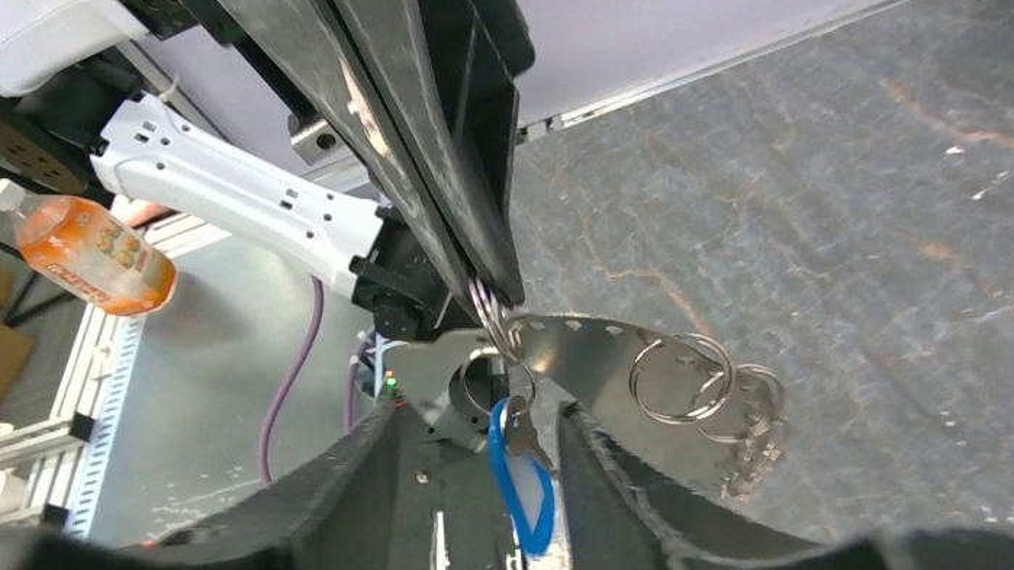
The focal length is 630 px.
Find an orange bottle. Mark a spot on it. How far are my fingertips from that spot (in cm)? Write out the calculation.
Where the fingertips would meet: pixel (477, 416), depth ≈ 15.0 cm
Orange bottle: pixel (79, 245), depth ≈ 67.8 cm
Forward = object depth - fingertip depth = 67.8 - 15.0 = 52.8 cm
Right of the fingertips ≈ -44.0 cm
Down from the fingertips ≈ -12.6 cm
Distance = √(forward² + right² + down²) = √(52.8² + (-44.0)² + (-12.6)²) = 69.9 cm
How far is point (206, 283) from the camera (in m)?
0.772
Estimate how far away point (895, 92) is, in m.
0.526
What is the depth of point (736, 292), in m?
0.496
